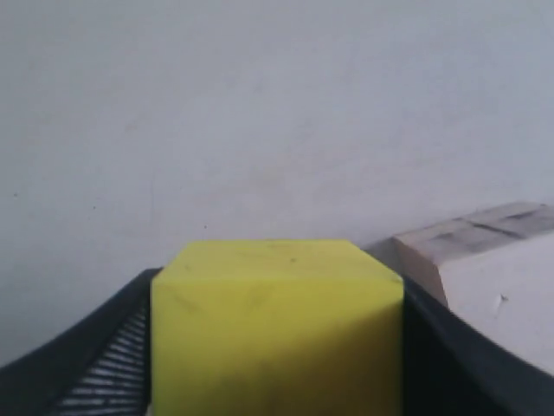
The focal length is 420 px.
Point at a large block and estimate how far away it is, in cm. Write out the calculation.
Location: (270, 327)
Endpoints: (152, 328), (400, 328)
Span in pixels = 400 - 152 = 248 px
Real span ~ 5.8 cm
Depth = focal length * real span / span in pixels = 420 * 5.8 / 248 = 9.8 cm
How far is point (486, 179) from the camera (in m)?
0.260
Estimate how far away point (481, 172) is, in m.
0.260
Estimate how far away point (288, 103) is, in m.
0.261
